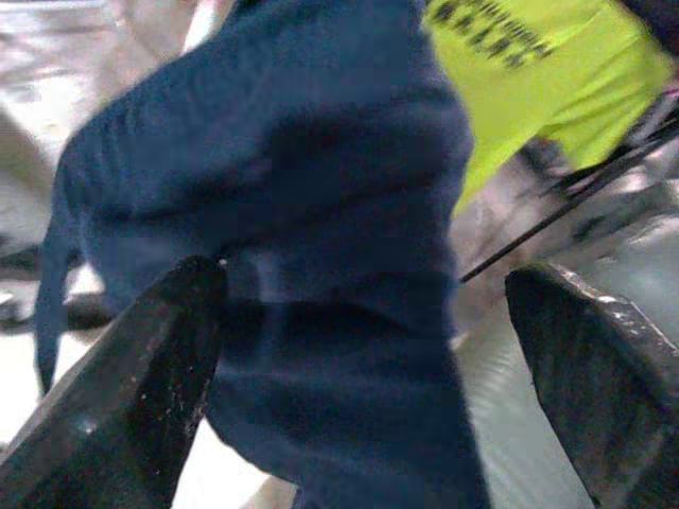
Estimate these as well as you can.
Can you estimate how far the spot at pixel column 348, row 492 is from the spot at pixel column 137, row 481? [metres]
Close to 0.054 m.
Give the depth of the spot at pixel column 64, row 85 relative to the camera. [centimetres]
I'd say 96.3 cm.
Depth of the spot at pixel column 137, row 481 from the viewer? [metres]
Around 0.061 m.
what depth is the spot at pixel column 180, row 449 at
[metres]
Approximately 0.073 m.
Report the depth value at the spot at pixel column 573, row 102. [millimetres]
Estimated at 543 mm.
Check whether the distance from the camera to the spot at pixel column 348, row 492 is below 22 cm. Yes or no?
yes
